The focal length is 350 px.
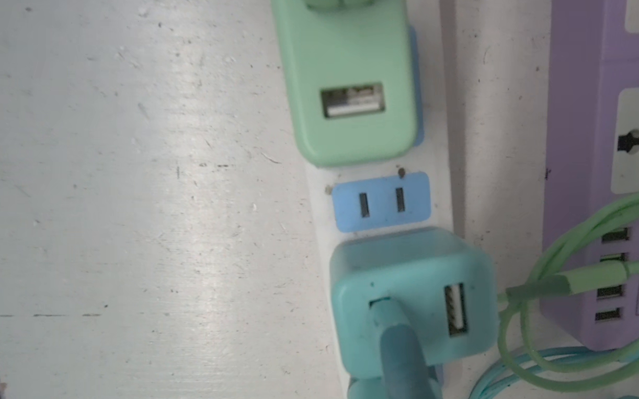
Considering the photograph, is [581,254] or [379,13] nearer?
[379,13]

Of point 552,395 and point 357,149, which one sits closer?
point 357,149

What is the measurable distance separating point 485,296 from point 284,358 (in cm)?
10.7

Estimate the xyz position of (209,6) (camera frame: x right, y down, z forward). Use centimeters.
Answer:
(-3.7, -6.4, 14.8)

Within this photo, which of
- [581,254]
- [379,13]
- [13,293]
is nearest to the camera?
[379,13]

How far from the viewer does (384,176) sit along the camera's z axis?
116 mm

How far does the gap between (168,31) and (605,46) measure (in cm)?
15.2

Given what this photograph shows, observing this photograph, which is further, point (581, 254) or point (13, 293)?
point (13, 293)

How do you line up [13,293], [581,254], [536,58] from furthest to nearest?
[13,293], [536,58], [581,254]

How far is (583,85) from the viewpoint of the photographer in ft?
0.387

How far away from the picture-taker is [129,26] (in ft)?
0.495

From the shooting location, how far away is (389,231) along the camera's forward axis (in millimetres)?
115

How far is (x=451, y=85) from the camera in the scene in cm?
14.4

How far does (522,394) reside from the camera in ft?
0.505

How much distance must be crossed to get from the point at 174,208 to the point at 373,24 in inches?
4.37

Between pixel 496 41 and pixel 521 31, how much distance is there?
10 mm

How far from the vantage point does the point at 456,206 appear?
147 mm

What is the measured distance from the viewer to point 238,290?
0.158 metres

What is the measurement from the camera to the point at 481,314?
82 millimetres

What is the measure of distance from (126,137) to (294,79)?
0.100 metres

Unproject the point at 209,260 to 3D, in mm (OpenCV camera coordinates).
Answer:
(-45, 26, 157)

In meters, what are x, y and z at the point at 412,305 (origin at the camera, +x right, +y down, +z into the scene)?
(0.024, 0.026, 0.086)

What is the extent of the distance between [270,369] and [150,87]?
0.389 feet
